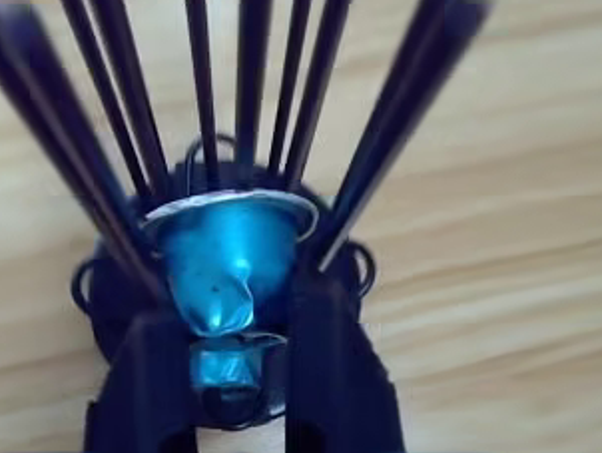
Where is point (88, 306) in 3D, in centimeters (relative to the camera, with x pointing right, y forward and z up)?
(-8.4, 22.7, -3.1)

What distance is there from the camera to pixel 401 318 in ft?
0.813

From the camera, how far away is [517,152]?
0.275 m

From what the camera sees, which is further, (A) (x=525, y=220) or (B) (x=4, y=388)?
(A) (x=525, y=220)

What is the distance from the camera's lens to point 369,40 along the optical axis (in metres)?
0.282

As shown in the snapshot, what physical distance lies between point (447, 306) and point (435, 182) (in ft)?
0.176

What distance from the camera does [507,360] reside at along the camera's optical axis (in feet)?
0.814

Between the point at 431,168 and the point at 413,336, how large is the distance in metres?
0.073

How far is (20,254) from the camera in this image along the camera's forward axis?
0.775 feet

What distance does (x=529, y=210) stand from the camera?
0.880ft

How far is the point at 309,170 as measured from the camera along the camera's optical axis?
0.858 ft

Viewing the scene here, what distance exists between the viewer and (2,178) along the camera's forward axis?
0.803ft

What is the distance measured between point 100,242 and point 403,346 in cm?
13.1

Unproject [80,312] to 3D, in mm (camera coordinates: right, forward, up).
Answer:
(-90, 232, -34)

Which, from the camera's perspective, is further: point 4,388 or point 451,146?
point 451,146

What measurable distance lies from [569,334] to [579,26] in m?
0.140

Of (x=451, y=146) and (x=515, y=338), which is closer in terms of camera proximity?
(x=515, y=338)
